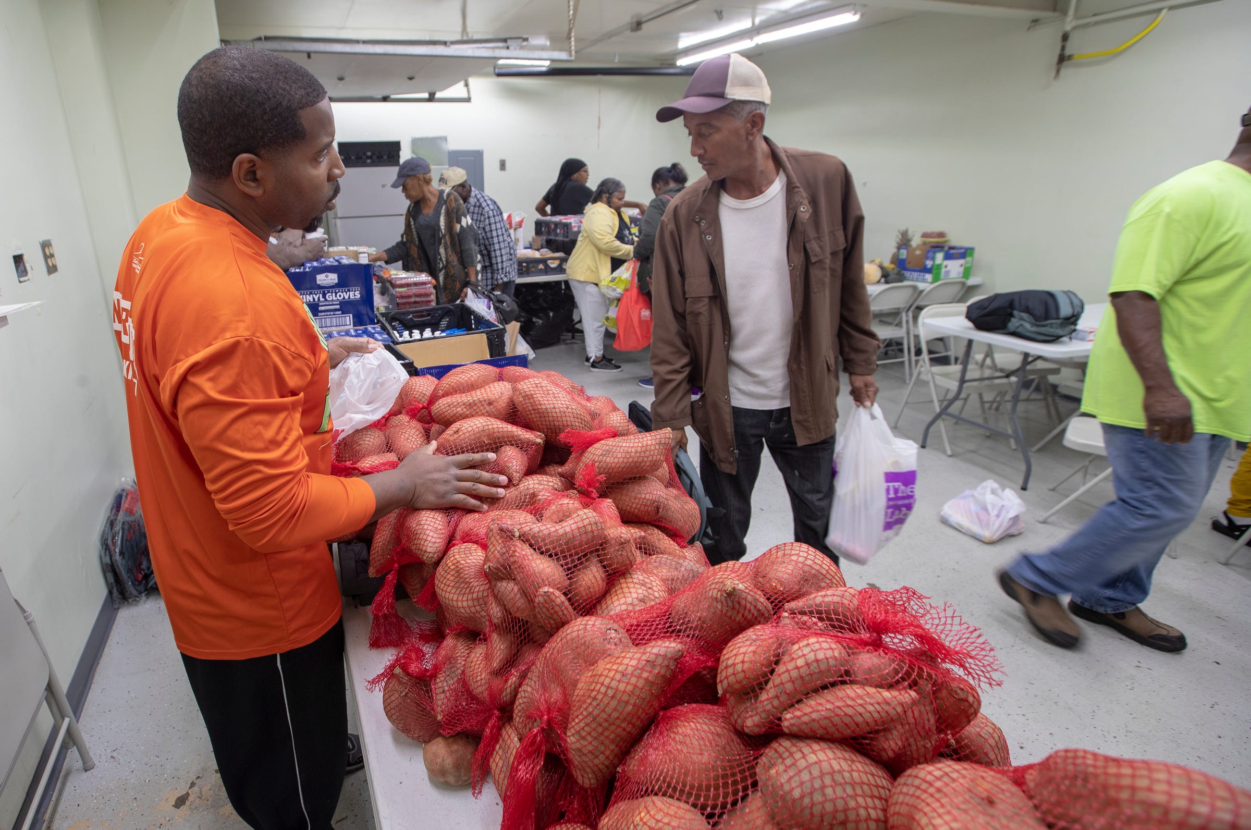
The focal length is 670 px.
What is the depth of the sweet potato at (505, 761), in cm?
96.6
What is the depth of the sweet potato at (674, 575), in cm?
117.9
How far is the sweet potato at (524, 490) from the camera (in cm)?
132.7
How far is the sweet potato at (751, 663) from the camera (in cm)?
76.9
